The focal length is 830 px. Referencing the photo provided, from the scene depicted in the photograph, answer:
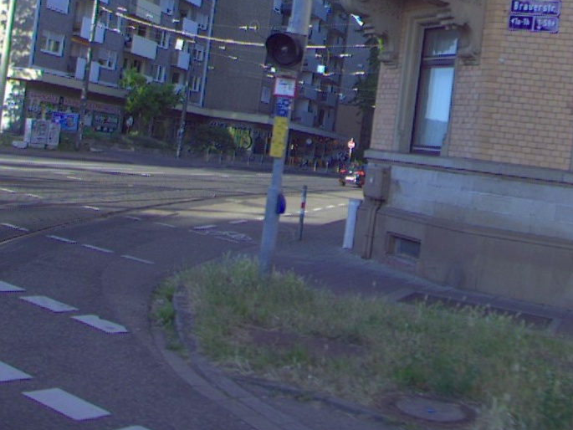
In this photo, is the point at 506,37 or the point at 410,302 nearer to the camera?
the point at 410,302

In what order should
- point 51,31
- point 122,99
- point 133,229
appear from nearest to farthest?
point 133,229 < point 51,31 < point 122,99

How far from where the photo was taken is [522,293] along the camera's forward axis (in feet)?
34.2

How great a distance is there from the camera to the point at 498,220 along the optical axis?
34.8 ft

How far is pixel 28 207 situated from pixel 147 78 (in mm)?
53221

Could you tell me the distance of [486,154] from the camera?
1070 cm

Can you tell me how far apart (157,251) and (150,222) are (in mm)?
4050

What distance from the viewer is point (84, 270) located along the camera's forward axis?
9381mm

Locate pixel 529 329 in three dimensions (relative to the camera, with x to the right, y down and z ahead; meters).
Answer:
(2.58, 1.16, 8.66)

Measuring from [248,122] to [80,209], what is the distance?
5943cm

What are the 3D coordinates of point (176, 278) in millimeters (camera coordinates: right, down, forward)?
(-1225, 680, 9511)

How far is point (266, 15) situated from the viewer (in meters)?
74.8

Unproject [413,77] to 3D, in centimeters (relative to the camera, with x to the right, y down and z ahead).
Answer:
(195, -202, 1235)

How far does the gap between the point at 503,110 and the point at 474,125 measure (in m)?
0.44

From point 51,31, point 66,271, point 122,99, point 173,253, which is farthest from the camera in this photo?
point 122,99

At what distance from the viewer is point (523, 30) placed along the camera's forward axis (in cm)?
1044

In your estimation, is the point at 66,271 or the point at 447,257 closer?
the point at 66,271

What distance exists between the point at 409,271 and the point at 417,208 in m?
0.88

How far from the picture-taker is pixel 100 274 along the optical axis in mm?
9349

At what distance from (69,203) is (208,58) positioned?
200 ft

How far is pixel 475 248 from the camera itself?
35.0ft

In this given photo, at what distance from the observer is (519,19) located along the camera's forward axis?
1044 centimetres

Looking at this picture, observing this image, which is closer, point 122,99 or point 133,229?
point 133,229
